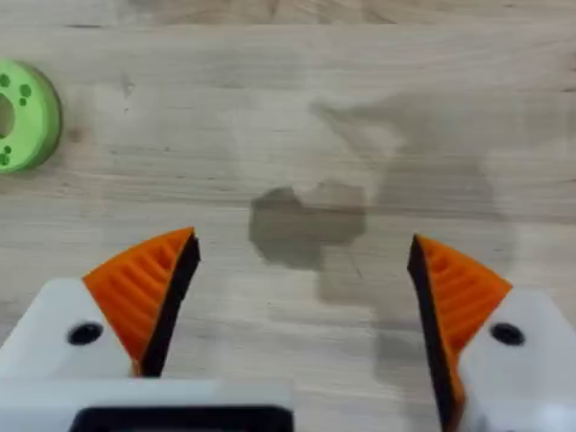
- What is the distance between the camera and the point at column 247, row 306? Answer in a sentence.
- The point at column 247, row 306 lies at roughly 14.1 in from the camera.
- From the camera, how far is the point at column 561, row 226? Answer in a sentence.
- The point at column 561, row 226 lies at roughly 12.4 in from the camera.
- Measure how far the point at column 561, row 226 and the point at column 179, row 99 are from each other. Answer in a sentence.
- Measured point to point, the point at column 561, row 226 and the point at column 179, row 99 are 11.7 in apart.
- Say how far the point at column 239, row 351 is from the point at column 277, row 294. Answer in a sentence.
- The Euclidean distance from the point at column 239, row 351 to the point at column 277, row 294 measures 2.3 in.
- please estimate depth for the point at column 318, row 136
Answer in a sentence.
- The photo places the point at column 318, row 136 at a depth of 13.0 in.
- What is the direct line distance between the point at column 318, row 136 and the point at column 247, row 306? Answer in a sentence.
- The direct distance between the point at column 318, row 136 and the point at column 247, row 306 works out to 5.8 in.
